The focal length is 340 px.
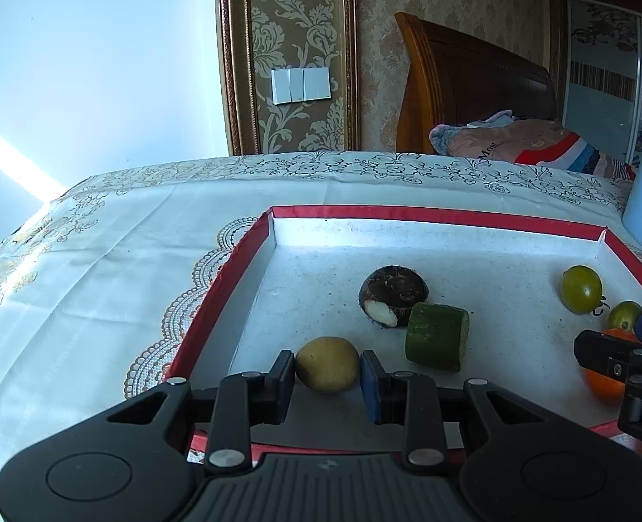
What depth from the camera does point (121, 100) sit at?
59.1cm

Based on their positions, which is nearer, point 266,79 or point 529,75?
point 266,79

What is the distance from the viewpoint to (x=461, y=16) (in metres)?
1.11

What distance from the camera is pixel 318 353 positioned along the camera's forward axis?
0.475 feet

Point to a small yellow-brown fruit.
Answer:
[327, 363]

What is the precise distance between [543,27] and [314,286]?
9.302 feet

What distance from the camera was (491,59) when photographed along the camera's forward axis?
1.24 metres

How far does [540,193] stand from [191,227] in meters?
0.43

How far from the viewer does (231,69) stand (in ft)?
2.14

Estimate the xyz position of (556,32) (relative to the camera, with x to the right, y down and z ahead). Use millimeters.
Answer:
(1849, -1861, 1746)

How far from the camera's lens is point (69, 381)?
0.531ft

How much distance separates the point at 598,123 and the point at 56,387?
12.671ft

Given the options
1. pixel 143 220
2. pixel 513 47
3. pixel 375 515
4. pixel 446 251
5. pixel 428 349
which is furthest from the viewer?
pixel 513 47

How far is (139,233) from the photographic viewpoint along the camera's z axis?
0.32 m

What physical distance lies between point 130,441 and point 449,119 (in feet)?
4.08

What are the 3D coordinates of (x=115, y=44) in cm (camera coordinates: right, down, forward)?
(-44.0, -47.0, 51.7)

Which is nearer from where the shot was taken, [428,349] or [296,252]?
[428,349]

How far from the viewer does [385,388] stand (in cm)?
10.1
